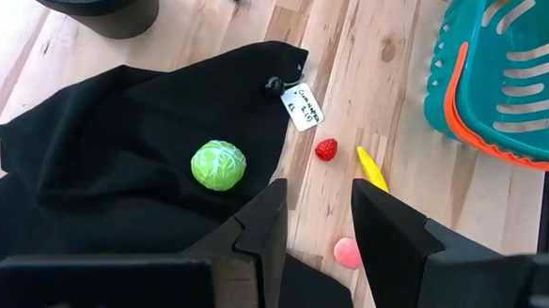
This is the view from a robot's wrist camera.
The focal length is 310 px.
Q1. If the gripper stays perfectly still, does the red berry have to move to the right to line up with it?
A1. No

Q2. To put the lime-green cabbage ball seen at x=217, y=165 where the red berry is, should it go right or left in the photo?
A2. Right

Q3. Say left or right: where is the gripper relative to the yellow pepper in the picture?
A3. Left

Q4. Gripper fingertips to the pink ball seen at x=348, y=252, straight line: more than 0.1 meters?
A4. Yes

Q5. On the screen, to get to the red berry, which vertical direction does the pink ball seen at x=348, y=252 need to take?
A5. Up

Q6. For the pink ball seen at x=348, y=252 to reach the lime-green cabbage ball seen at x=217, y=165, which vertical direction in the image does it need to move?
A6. Up

